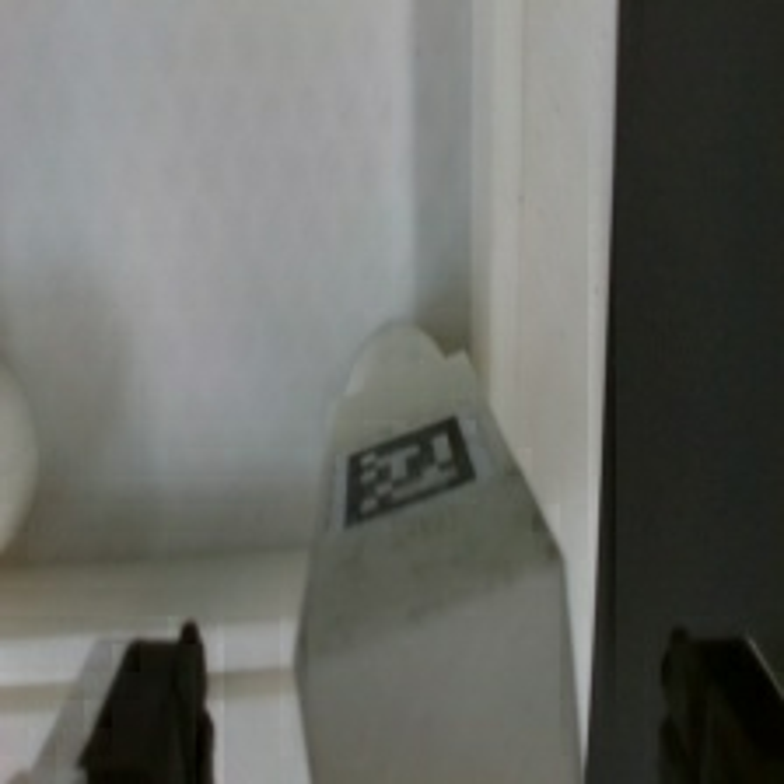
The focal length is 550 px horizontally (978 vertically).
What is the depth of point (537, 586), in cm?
6.5
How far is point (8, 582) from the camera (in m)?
0.149
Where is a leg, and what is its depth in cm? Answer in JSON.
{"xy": [439, 596], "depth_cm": 6.5}
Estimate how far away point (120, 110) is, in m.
0.140
